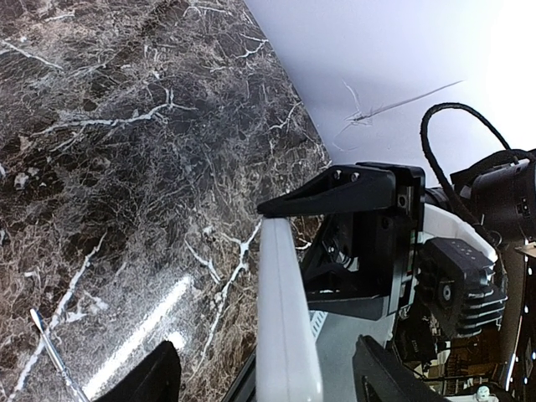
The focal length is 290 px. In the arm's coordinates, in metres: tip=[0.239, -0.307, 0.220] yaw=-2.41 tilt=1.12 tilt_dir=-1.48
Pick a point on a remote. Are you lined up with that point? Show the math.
Remote: pixel (280, 318)
Spot straight below the gripper: (90, 318)
Gap right in the picture ~ -0.011 m (as if seen from straight overhead; perspective puts the point's pixel right of the landing spot)
Gap up in the picture ~ 0.014 m
Picture right, in the arm's axes = (cos(yaw), sin(yaw)) = (cos(-2.41), sin(-2.41)) = (-0.744, -0.668)
Picture up, in the arm's axes = (-sin(yaw), cos(yaw)) = (0.668, -0.744)
Move = gap right * picture right + gap up * picture up = -0.011 * (-0.744, -0.668) + 0.014 * (0.668, -0.744) = (0.018, -0.003) m
Goal = tip + move = (0.239, -0.307) + (0.018, -0.003) = (0.257, -0.310) m
Distance to move = sqrt(0.018**2 + (-0.003)**2) = 0.018 m
Lined up (within 0.02 m)? 0.018 < 0.02, so yes
